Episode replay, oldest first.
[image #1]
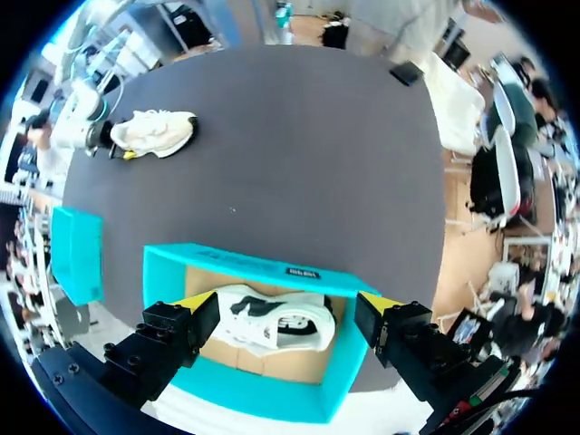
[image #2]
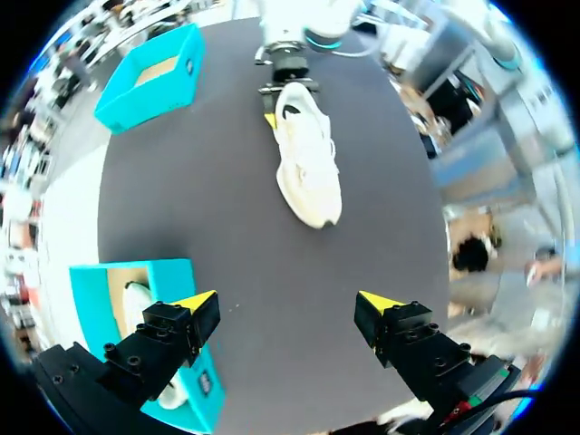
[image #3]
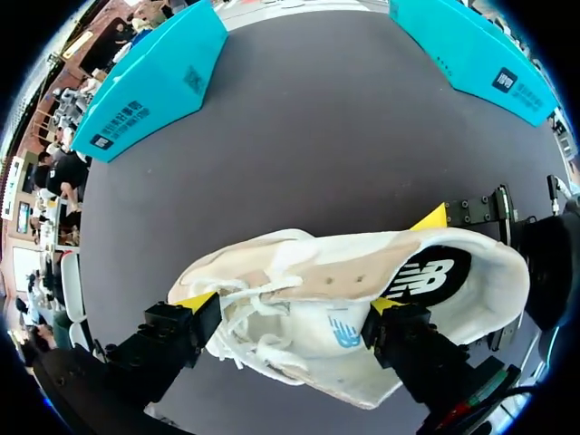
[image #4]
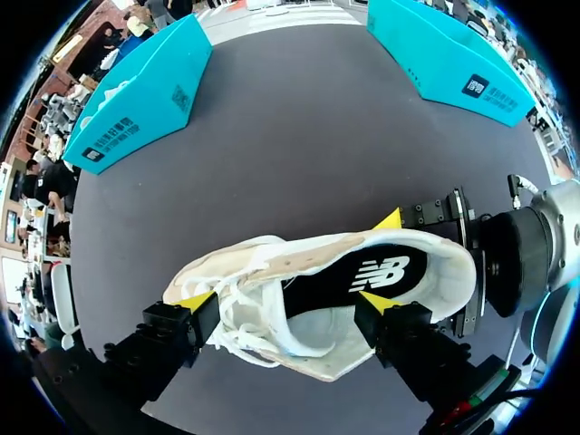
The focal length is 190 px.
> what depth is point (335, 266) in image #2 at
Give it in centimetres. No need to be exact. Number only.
37
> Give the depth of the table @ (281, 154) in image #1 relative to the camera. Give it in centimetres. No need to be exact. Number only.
39
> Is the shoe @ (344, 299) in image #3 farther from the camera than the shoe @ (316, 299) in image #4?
no
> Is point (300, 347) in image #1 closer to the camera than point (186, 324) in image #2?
no
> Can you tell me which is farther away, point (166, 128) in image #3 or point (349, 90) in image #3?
point (166, 128) in image #3
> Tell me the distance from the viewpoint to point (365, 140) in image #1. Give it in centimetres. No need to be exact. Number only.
38
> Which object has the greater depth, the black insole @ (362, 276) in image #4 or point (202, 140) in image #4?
point (202, 140) in image #4
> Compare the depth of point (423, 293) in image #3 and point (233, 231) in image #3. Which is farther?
point (233, 231) in image #3
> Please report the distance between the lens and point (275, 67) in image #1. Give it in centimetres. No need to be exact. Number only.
41
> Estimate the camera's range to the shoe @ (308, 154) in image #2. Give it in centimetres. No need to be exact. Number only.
31
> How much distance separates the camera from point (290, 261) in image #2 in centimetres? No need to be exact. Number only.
37
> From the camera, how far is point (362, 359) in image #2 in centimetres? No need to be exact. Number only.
35
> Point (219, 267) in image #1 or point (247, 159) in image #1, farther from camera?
point (247, 159) in image #1
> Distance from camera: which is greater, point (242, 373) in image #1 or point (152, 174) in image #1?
point (152, 174) in image #1
